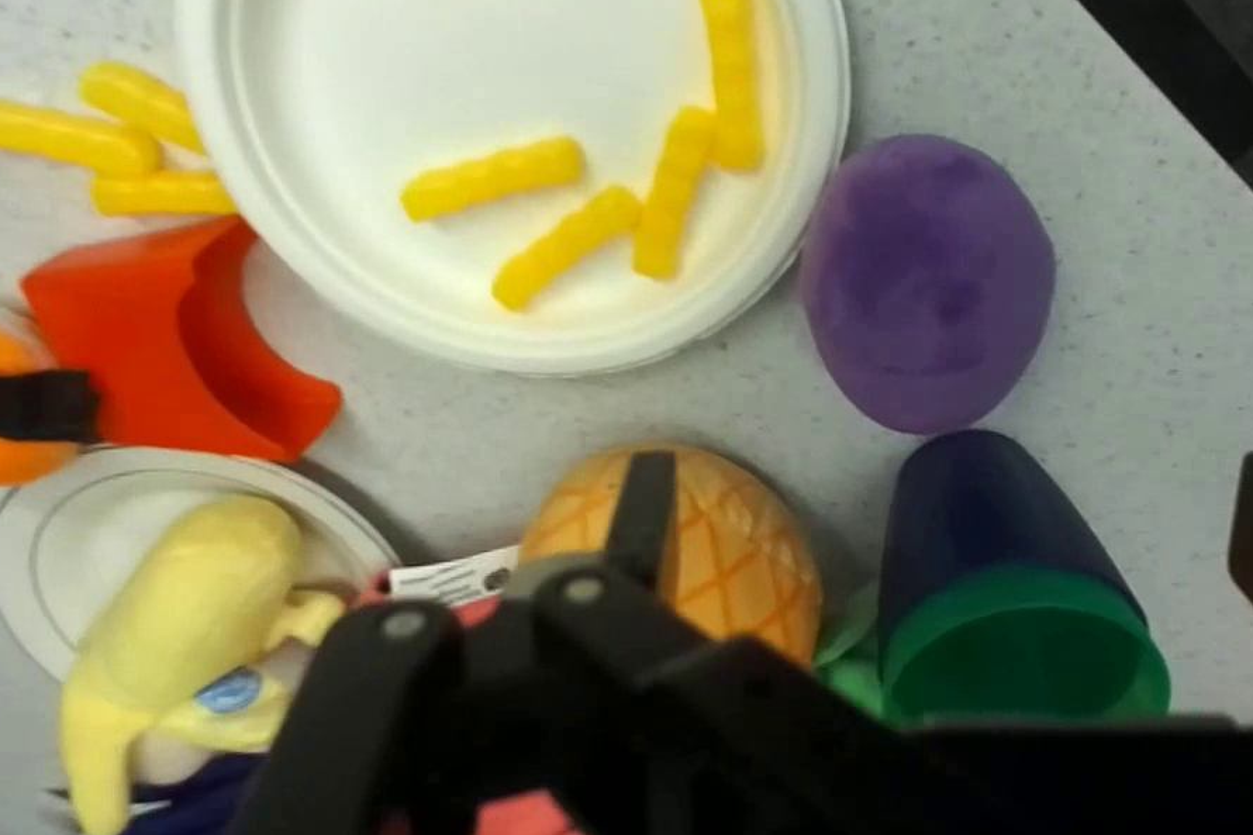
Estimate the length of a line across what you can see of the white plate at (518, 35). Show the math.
True size ≈ 17.8 cm
Edges: (192, 114), (848, 114)
Size in the image = 848 - 192 = 656 px
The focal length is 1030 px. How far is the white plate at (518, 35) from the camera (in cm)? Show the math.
Depth = focal length × true size / size in the image = 1030 × 17.8 / 656 = 27.9 cm
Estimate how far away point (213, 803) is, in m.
0.424
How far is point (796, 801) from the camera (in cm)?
7.9
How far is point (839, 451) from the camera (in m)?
0.358
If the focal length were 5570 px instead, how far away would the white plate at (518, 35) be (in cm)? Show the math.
Depth = focal length × true size / size in the image = 5570 × 17.8 / 656 = 151.1 cm
